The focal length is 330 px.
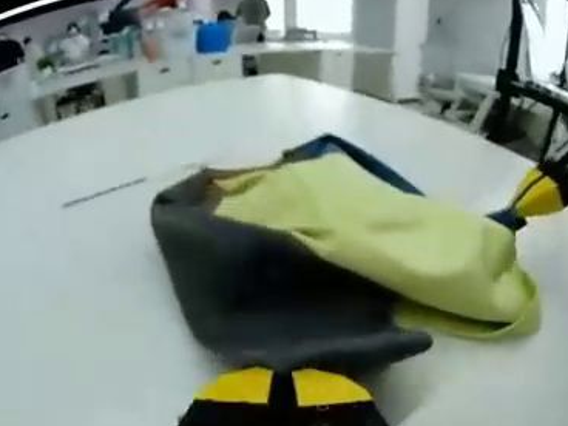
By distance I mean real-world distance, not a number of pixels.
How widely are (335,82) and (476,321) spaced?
3085 millimetres

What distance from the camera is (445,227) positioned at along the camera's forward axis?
0.230 m

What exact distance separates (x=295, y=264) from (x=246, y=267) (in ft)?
0.109

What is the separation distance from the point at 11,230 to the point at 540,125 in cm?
249.4

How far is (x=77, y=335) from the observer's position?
0.647 ft

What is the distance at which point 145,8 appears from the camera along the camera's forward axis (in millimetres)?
4595

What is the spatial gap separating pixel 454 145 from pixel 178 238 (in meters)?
0.515

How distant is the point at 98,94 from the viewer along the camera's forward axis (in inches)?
149.96

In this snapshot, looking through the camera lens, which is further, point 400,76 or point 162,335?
point 400,76

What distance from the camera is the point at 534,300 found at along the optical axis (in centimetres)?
19.0

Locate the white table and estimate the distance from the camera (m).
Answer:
[5,314], 0.203 m

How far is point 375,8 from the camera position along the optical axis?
11.184ft

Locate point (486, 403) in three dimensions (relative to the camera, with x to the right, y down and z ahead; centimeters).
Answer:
(12.9, 11.8, 15.1)

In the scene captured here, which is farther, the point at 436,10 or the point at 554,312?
the point at 436,10

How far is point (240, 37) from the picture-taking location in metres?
3.043

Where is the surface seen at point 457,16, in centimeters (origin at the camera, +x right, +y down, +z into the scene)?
(228.6, -263.6, 331.2)

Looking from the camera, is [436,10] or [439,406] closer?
[439,406]

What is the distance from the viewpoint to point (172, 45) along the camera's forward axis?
2.069m

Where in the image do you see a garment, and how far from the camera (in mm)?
(298, 252), 216 mm
